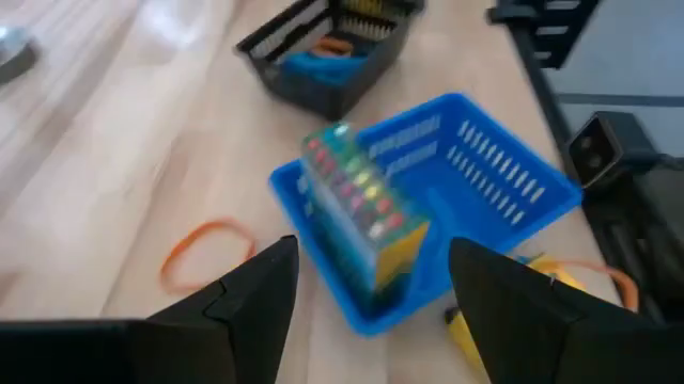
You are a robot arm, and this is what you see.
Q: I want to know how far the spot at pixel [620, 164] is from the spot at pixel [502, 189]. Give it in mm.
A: approx 74 millimetres
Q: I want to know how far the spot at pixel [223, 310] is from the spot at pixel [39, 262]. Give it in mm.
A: approx 272 millimetres
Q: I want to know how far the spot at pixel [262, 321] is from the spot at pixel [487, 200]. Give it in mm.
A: approx 222 millimetres
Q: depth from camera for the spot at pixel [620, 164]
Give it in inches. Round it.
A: 9 inches, roughly.
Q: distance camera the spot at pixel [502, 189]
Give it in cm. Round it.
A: The camera is 24 centimetres from the spot at pixel [502, 189].
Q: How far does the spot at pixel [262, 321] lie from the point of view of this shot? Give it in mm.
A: 75 millimetres or so.
